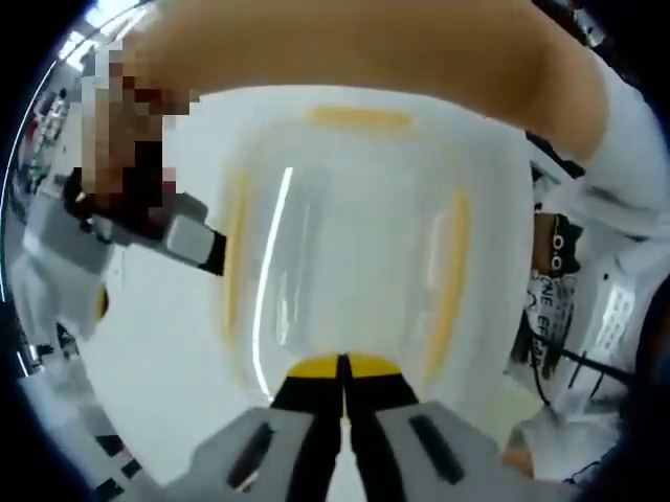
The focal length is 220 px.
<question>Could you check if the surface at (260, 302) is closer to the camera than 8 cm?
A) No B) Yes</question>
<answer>A)</answer>
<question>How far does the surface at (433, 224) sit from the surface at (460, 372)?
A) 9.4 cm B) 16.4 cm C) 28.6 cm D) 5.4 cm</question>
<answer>B)</answer>
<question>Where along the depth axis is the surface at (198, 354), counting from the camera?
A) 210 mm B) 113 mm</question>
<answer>A)</answer>
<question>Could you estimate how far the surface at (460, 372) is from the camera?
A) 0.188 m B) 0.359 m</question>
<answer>A)</answer>
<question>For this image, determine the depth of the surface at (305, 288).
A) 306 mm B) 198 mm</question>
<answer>B)</answer>
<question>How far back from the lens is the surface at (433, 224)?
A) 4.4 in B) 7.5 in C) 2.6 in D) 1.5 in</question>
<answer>B)</answer>
